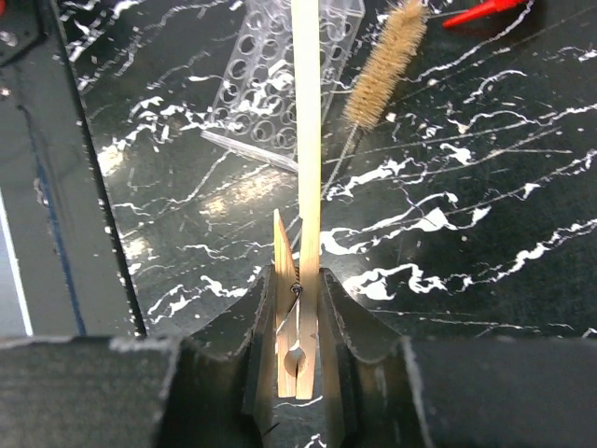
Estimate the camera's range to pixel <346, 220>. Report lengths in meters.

0.267 meters

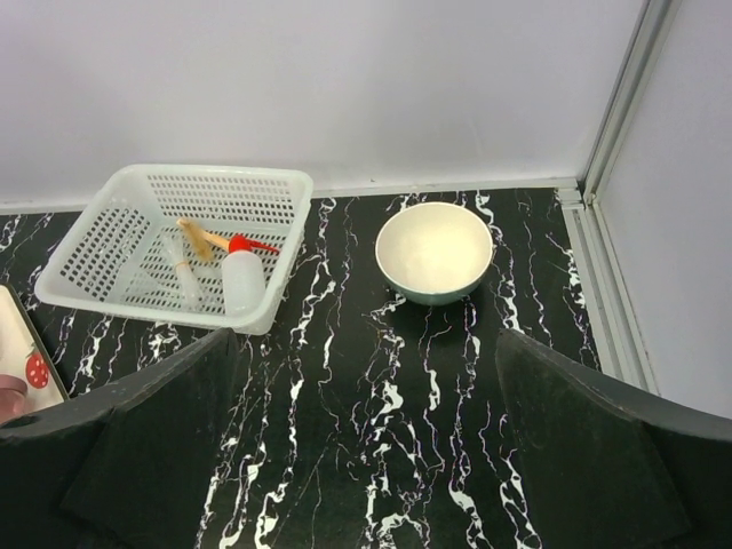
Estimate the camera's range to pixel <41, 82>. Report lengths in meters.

0.649 meters

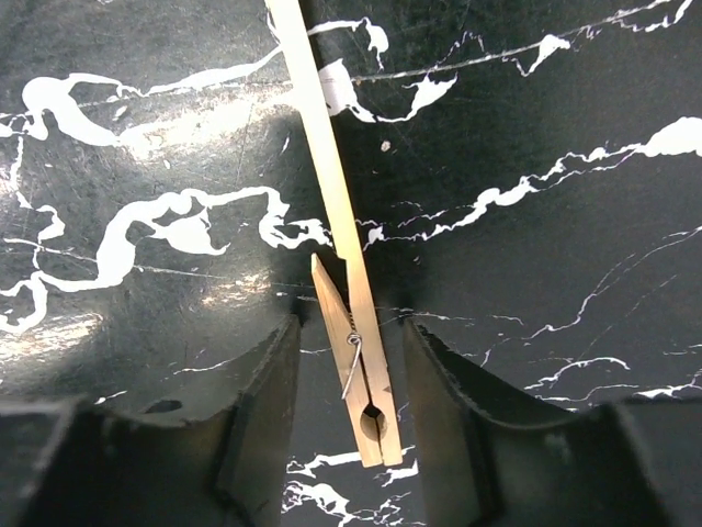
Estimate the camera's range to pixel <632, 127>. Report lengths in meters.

0.125 meters

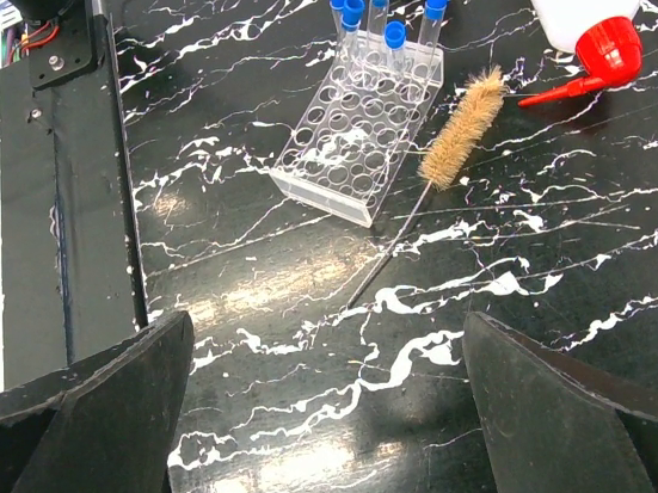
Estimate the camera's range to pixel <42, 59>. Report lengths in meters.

0.467 meters

